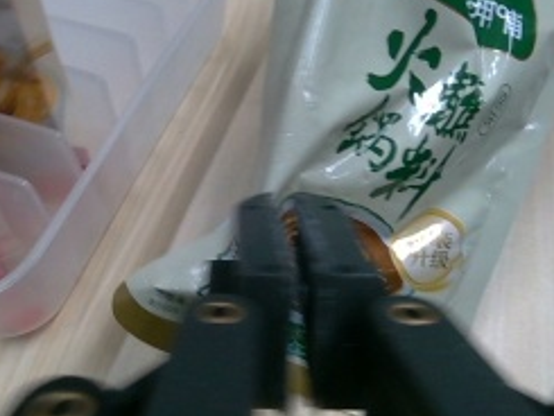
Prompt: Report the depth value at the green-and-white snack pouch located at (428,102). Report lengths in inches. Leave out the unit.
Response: 6.4

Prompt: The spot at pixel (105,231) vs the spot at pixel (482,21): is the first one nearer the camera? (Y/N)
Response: N

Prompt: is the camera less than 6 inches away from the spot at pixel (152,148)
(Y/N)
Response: N

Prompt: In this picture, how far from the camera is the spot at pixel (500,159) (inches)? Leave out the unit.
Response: 7.3

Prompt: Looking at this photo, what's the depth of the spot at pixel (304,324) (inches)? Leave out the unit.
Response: 3.3

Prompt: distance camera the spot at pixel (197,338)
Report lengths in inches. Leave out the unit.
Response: 2.6

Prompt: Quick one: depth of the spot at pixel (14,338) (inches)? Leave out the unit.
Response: 7.2

